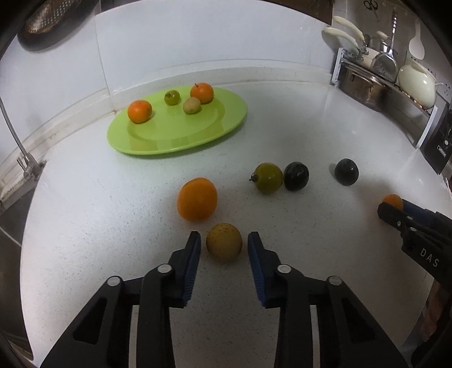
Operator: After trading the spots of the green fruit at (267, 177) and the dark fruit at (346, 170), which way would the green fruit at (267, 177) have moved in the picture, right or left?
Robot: right
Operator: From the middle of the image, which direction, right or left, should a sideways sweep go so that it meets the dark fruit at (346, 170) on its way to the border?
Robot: right
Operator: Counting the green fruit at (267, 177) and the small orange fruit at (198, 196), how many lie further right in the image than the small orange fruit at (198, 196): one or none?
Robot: one
